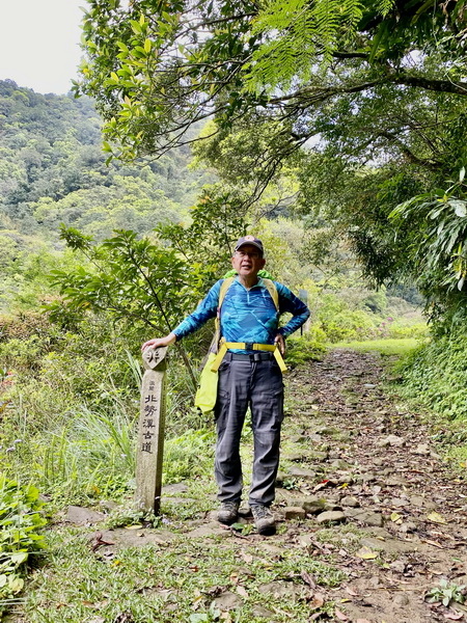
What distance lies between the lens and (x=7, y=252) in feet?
68.7

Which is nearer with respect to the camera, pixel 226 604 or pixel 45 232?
pixel 226 604

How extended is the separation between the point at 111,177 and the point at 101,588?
121ft

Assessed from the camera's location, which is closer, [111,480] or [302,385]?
[111,480]

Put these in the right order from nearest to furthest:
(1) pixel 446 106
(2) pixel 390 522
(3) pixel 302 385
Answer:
(2) pixel 390 522 → (1) pixel 446 106 → (3) pixel 302 385

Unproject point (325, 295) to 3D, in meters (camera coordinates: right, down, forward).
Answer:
(4.23, -0.74, 20.34)

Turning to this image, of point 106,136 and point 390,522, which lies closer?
point 390,522

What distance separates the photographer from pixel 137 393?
577 cm

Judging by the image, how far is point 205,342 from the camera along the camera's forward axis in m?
6.77

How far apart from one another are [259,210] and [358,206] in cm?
423

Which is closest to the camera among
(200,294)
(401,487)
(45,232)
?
(401,487)

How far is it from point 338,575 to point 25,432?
3661 mm

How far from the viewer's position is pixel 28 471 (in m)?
3.78

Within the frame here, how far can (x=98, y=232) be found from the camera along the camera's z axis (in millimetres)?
26859

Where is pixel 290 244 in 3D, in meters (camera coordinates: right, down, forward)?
(2.46, -2.92, 19.25)

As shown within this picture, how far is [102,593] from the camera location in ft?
6.66

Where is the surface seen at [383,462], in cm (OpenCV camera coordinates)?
(159, 160, 470)

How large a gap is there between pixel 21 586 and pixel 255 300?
1987 millimetres

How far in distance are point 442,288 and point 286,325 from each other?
4.42 meters

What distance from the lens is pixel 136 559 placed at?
2326 mm

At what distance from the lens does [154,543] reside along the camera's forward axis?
2.56 metres

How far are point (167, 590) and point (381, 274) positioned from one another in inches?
345

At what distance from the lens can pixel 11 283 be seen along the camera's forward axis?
1627cm
